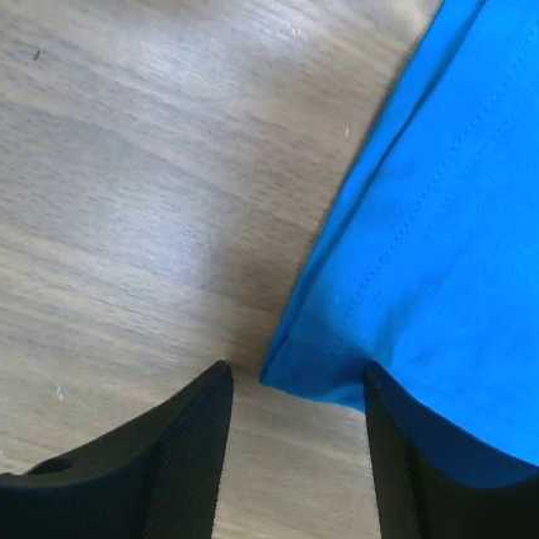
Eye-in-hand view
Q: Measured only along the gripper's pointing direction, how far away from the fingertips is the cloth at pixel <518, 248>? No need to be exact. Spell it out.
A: two centimetres
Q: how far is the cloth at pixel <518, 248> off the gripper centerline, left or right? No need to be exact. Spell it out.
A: right six centimetres
